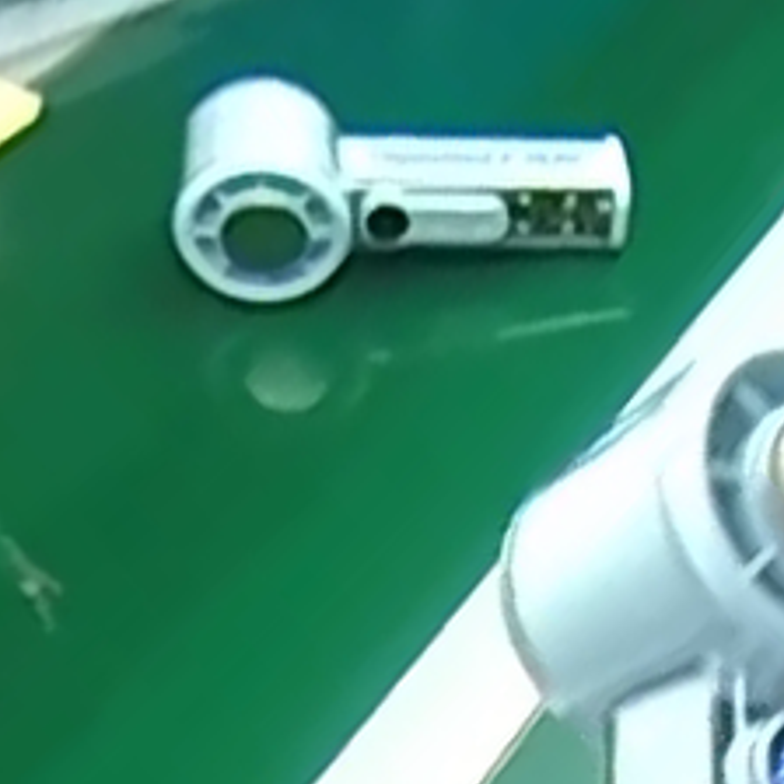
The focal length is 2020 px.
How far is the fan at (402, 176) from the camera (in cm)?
69.5
